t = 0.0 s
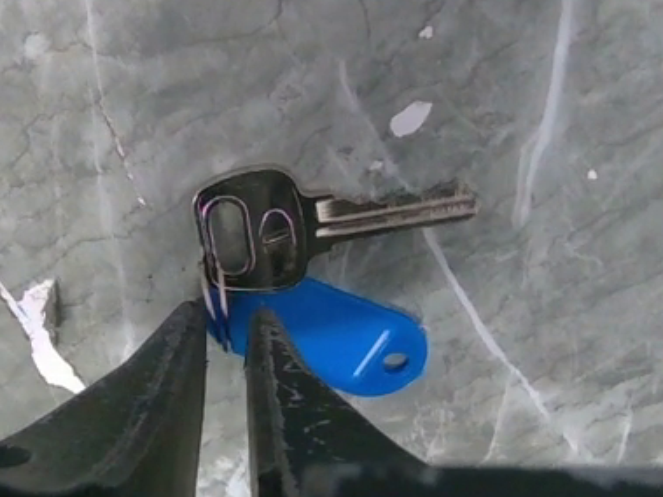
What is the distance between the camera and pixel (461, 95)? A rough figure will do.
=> 14 centimetres
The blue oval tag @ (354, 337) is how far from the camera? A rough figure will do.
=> 16 centimetres
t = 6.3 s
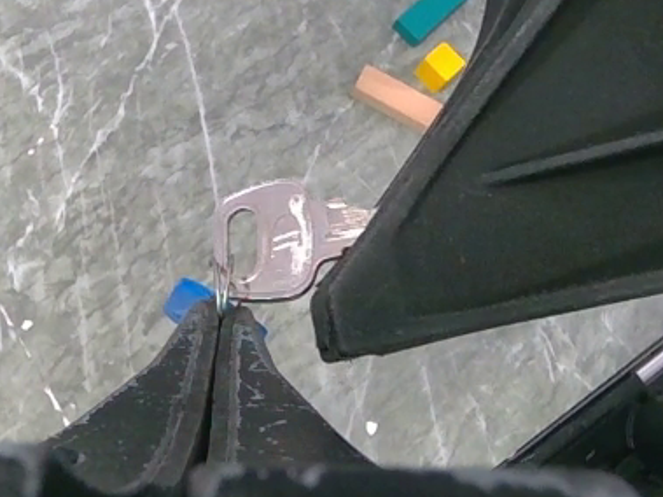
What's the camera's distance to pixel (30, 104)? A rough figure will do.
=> 52 centimetres
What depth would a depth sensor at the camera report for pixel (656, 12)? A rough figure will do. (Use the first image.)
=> 13 centimetres
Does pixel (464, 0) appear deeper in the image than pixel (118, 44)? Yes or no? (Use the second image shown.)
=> Yes
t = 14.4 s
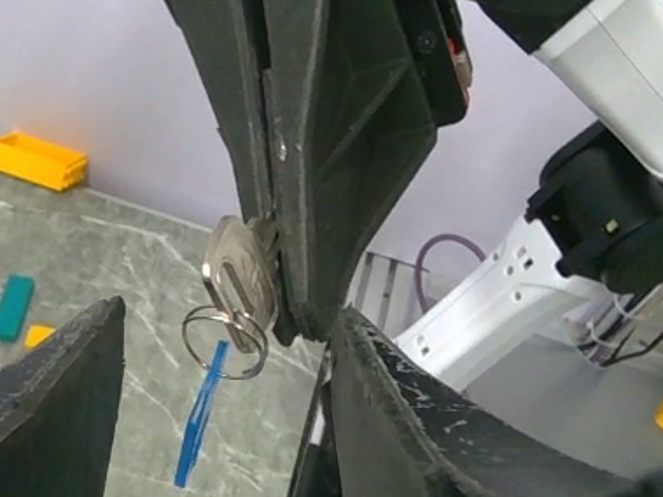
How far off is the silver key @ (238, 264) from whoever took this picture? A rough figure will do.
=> 15 centimetres
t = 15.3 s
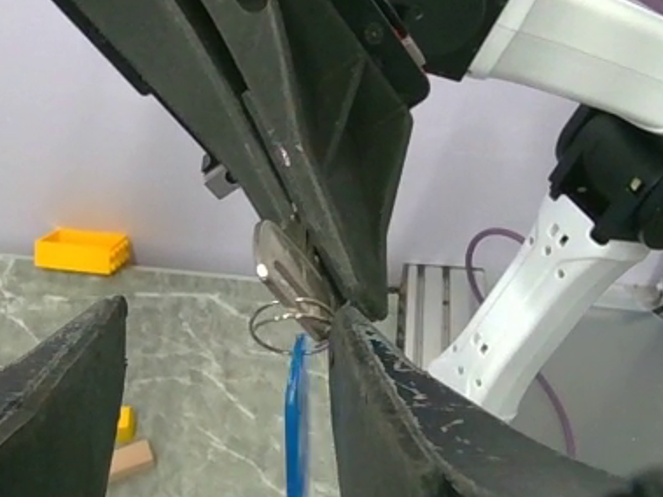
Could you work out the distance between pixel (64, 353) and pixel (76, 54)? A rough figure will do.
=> 73 centimetres
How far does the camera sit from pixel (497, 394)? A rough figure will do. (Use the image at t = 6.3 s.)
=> 57 centimetres
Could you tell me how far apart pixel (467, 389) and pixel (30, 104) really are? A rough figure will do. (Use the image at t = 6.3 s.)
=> 38 centimetres
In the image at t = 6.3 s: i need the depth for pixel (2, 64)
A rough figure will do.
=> 52 centimetres
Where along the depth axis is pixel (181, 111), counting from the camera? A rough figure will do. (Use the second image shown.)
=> 55 centimetres
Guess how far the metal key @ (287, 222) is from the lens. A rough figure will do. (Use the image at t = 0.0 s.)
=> 14 centimetres
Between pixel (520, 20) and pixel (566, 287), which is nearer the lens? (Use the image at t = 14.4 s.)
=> Pixel (520, 20)
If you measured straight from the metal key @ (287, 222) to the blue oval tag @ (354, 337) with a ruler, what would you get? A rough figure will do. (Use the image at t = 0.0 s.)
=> 3 centimetres
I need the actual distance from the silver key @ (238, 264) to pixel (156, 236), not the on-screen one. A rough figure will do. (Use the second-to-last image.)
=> 74 centimetres
